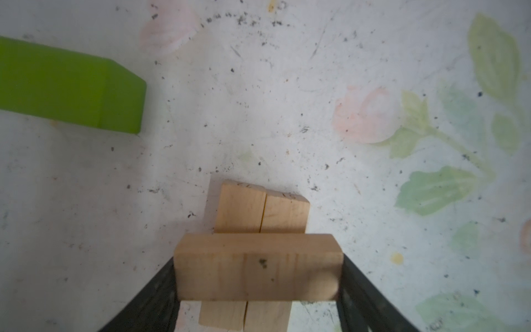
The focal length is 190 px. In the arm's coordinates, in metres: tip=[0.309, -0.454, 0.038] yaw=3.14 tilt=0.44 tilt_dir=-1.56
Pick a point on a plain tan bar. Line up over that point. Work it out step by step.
Plain tan bar: at (259, 276)
Spot straight below the gripper: (257, 267)
Error right in the picture ~ 0.001 m
Error up in the picture ~ 0.003 m
Picture right, in the arm's axes = (cos(yaw), sin(yaw)) = (cos(3.14), sin(3.14)) = (-1.000, 0.002)
Picture up, in the arm's axes = (-sin(yaw), cos(yaw)) = (-0.002, -1.000)
Move = error right * picture right + error up * picture up = 0.001 * (-1.000, 0.002) + 0.003 * (-0.002, -1.000) = (-0.001, -0.003) m
Target = tip + move = (0.309, -0.454) + (-0.001, -0.003) = (0.308, -0.457) m
Length of the move = sqrt((-0.001)**2 + (-0.003)**2) = 0.003 m
Lined up already (within 0.02 m)? 0.003 < 0.02, so yes
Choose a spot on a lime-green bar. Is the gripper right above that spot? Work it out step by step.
Lime-green bar: at (72, 86)
Spot straight below the gripper: (257, 267)
Error right in the picture ~ -0.079 m
Error up in the picture ~ 0.081 m
Picture right, in the arm's axes = (cos(yaw), sin(yaw)) = (cos(3.14), sin(3.14)) = (-1.000, 0.002)
Picture up, in the arm's axes = (-sin(yaw), cos(yaw)) = (-0.002, -1.000)
Move = error right * picture right + error up * picture up = -0.079 * (-1.000, 0.002) + 0.081 * (-0.002, -1.000) = (0.079, -0.081) m
Target = tip + move = (0.309, -0.454) + (0.079, -0.081) = (0.388, -0.535) m
Length of the move = sqrt(0.079**2 + (-0.081)**2) = 0.113 m
Lined up (within 0.02 m)? 0.113 >= 0.02, so no
